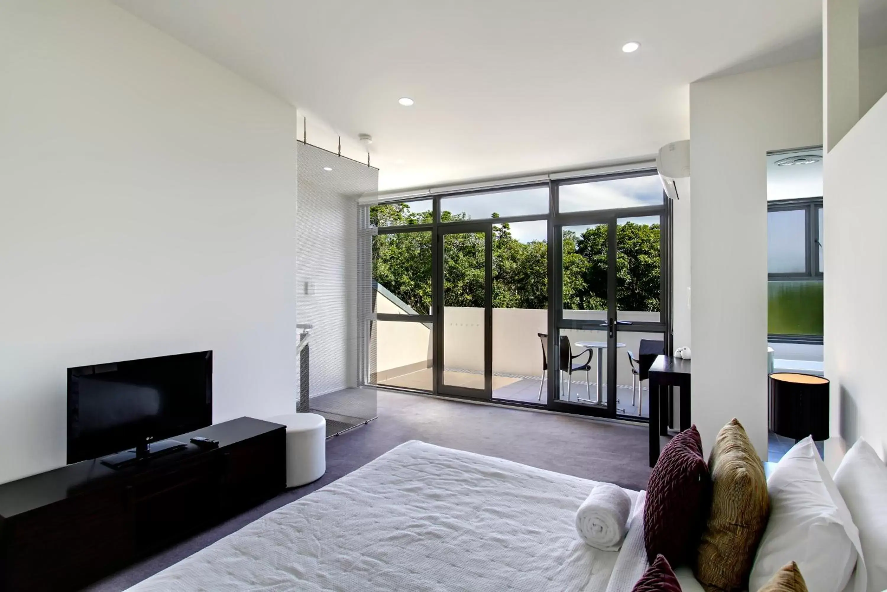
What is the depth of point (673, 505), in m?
1.267
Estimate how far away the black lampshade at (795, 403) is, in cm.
200.8
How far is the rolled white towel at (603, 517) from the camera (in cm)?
146.7
